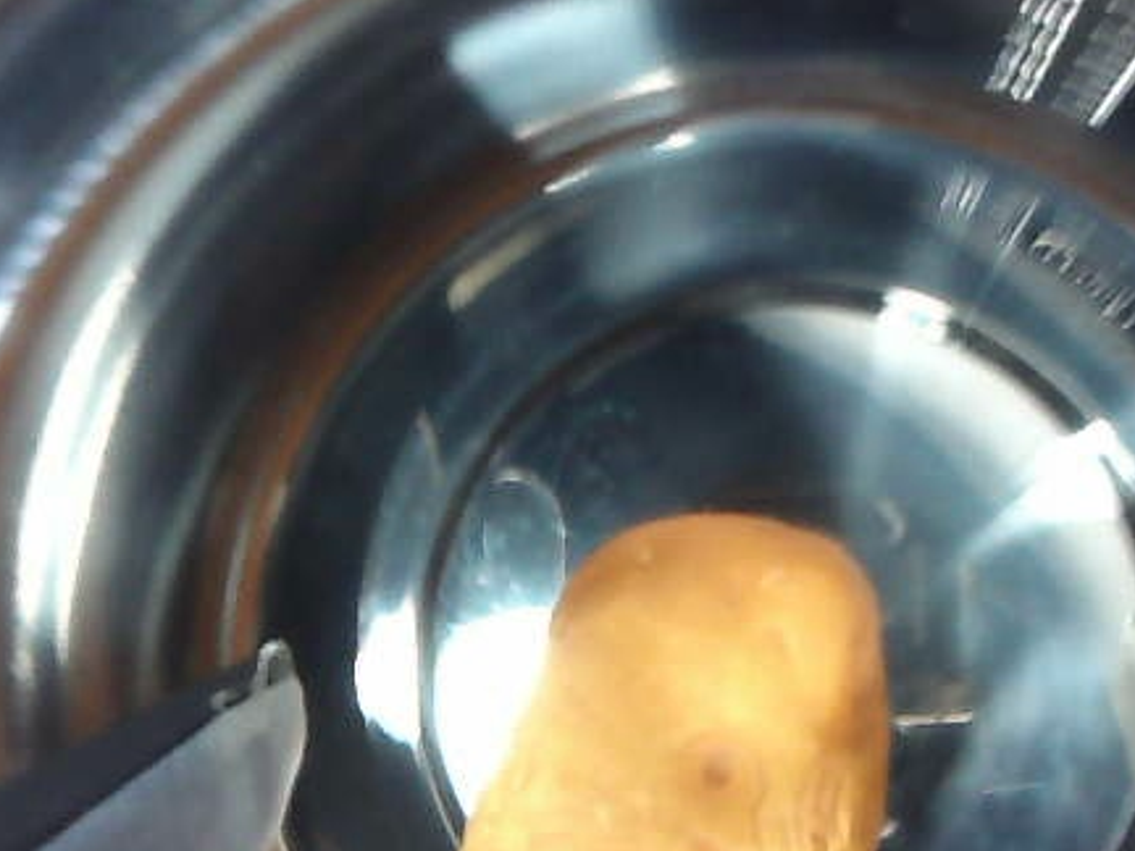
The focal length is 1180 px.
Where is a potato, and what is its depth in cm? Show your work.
Position in the image: (687, 799)
Edge pixels: (479, 798), (886, 798)
Apparent span = 886 - 479 = 407 px
True span ≈ 5.4 cm
Depth = focal length * true span / apparent span = 1180 * 5.4 / 407 = 15.7 cm
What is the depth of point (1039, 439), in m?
0.227
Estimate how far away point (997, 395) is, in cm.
22.9
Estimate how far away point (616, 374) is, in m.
0.232
